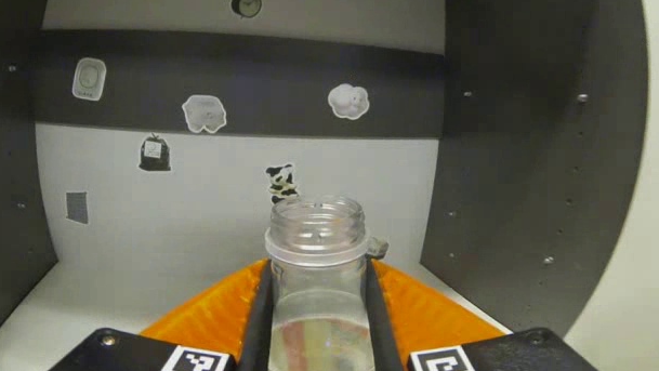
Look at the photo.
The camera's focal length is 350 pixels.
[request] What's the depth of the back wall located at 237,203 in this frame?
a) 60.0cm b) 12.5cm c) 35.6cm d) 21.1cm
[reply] c
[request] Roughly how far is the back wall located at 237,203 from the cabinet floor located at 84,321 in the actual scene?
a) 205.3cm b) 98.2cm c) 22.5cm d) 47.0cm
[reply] c
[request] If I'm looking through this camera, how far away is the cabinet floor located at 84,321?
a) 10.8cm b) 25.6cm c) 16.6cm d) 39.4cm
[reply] b
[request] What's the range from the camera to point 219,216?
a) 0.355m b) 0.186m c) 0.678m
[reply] a
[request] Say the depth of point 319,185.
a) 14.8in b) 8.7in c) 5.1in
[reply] a
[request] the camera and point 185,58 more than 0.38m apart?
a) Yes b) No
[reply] b
